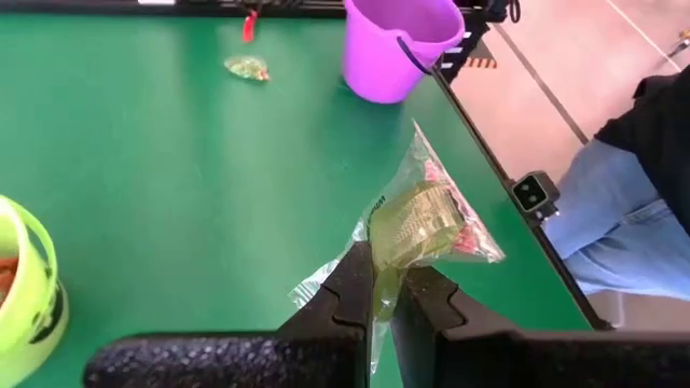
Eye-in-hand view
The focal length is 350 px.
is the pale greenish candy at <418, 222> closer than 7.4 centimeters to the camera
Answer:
no
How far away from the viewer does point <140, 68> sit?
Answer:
45 centimeters
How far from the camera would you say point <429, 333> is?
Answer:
6 centimeters
